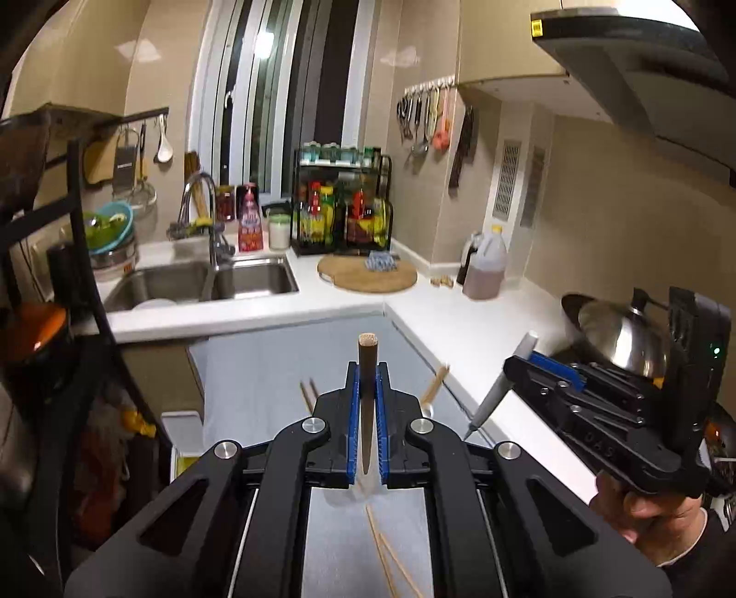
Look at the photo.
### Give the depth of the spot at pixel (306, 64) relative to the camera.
Roughly 91.6 centimeters from the viewpoint.

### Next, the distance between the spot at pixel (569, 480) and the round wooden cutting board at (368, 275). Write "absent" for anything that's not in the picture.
80.9 centimeters

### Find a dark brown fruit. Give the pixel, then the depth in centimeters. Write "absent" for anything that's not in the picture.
absent

